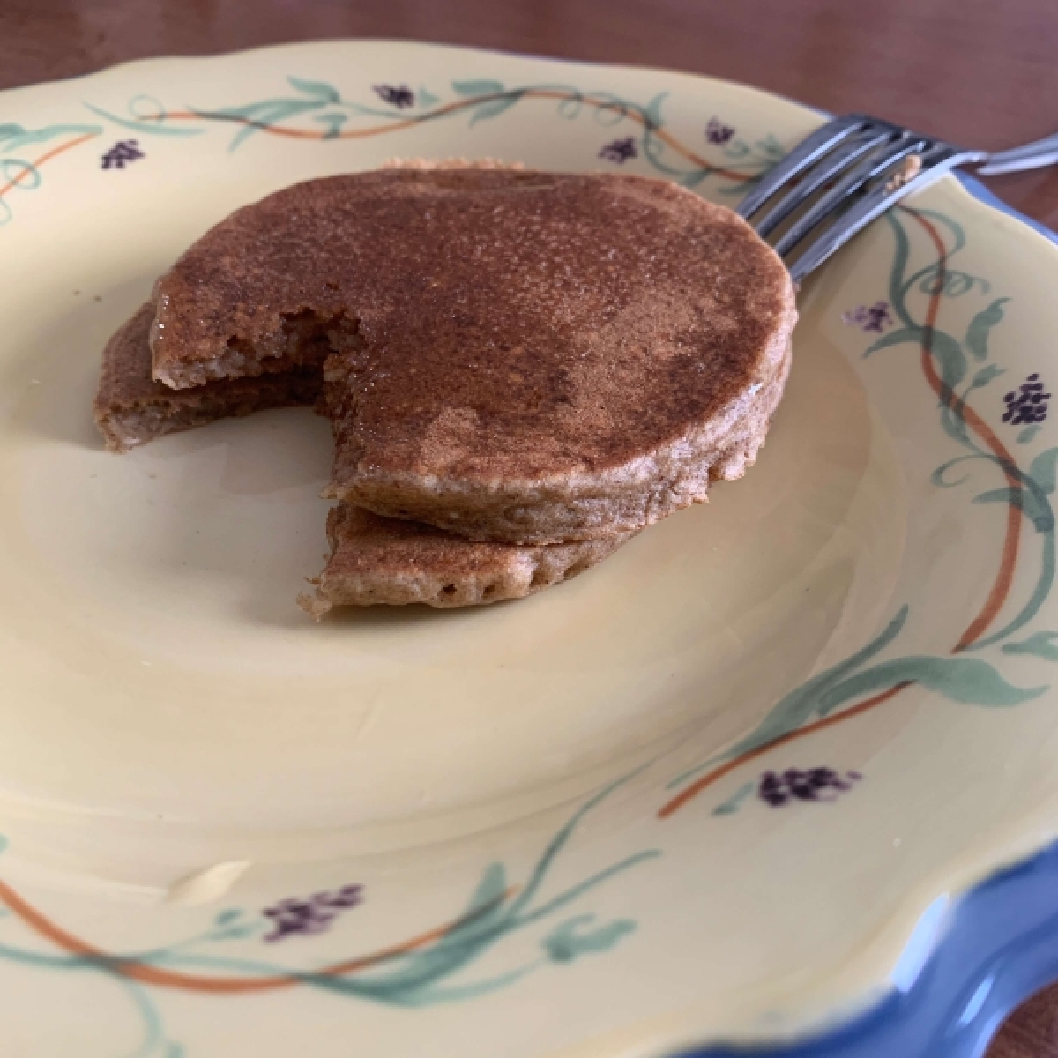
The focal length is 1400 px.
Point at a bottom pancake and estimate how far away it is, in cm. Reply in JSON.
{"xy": [350, 528], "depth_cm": 21.8}
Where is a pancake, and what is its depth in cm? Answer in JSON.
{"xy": [501, 342], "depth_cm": 22.1}
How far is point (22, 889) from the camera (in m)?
0.176
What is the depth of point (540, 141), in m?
0.287
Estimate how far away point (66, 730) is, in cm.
20.0
